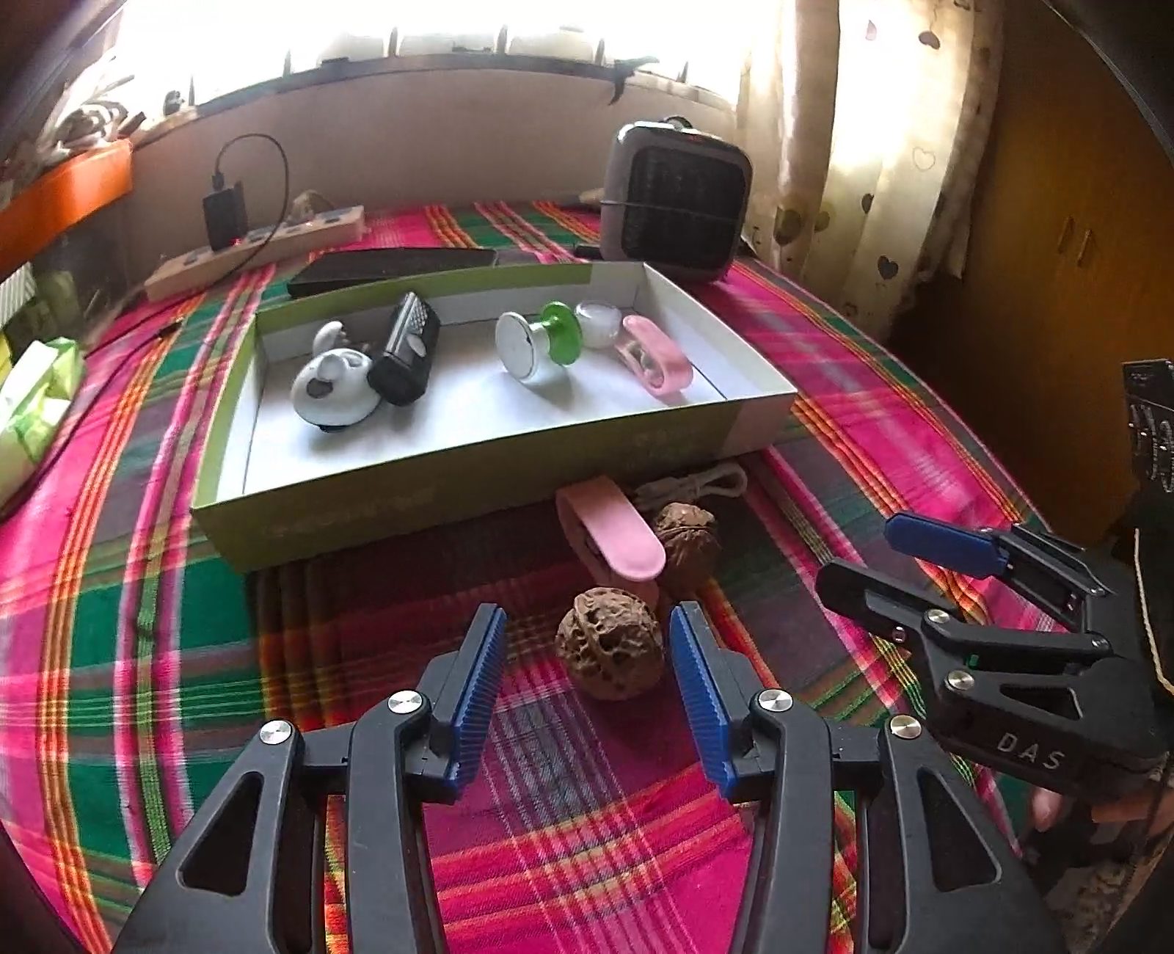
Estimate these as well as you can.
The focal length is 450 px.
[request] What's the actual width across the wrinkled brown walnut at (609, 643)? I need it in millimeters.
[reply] 27 millimetres
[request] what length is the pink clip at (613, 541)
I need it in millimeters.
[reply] 47 millimetres
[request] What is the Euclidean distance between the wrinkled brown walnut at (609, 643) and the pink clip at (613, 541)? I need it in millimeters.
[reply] 33 millimetres
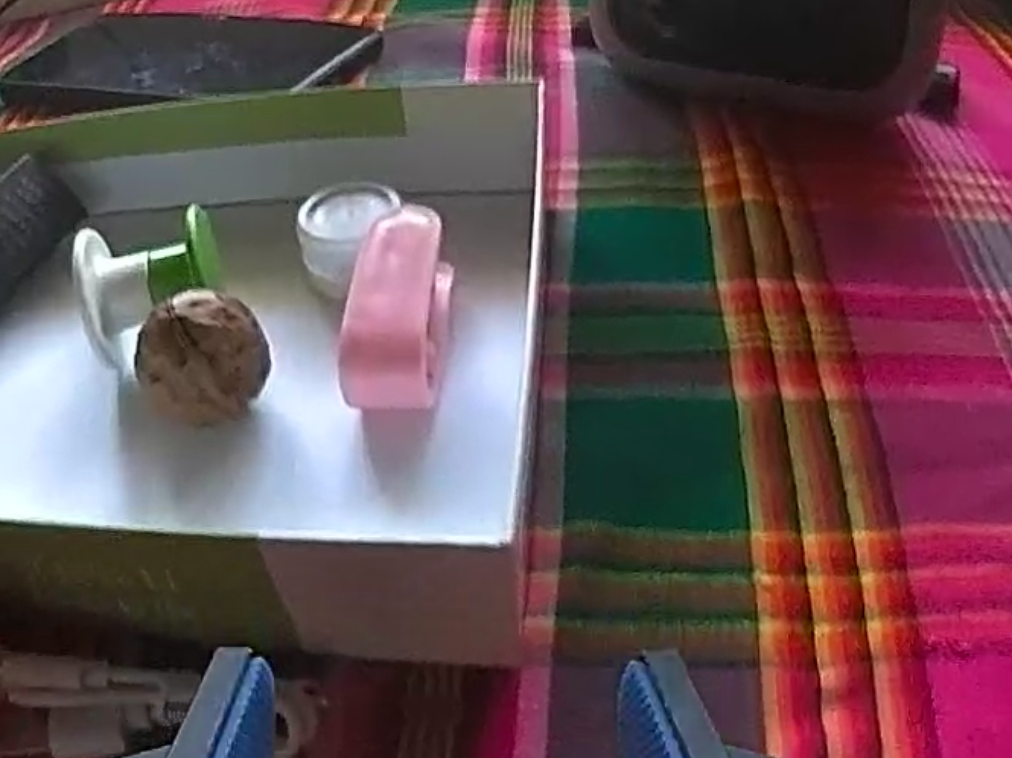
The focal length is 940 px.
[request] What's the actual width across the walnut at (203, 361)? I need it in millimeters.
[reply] 28 millimetres
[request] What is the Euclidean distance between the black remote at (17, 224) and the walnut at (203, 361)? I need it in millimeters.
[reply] 100 millimetres
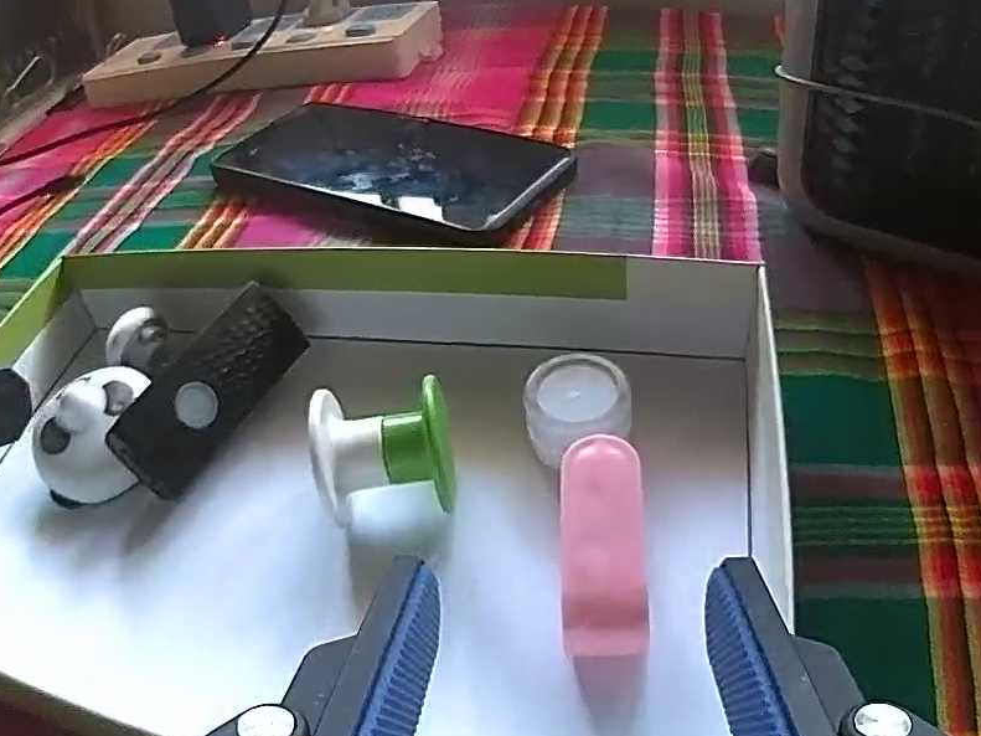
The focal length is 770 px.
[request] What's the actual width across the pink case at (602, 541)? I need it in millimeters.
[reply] 17 millimetres
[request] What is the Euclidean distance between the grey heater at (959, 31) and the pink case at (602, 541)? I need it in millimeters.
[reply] 181 millimetres
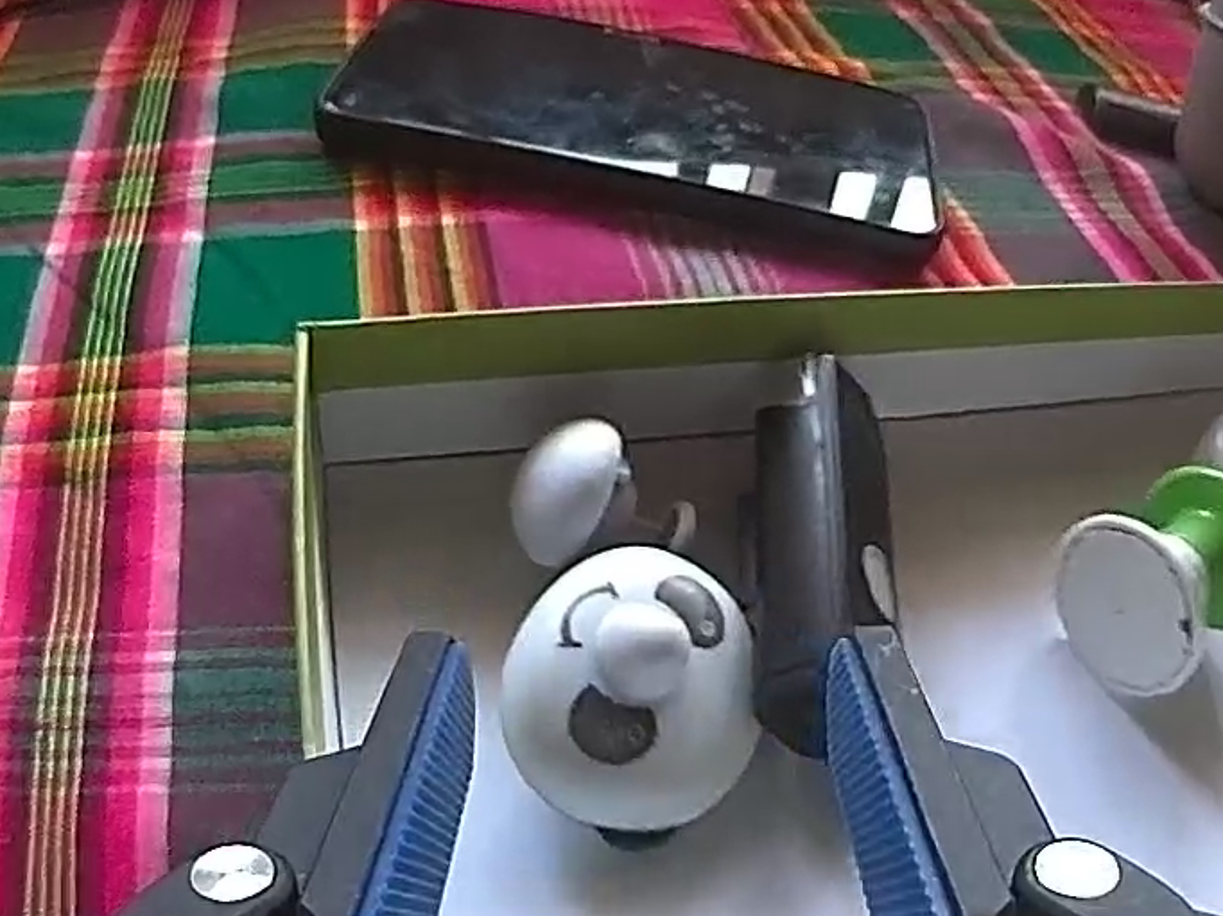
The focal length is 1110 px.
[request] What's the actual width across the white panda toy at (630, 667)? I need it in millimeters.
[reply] 40 millimetres
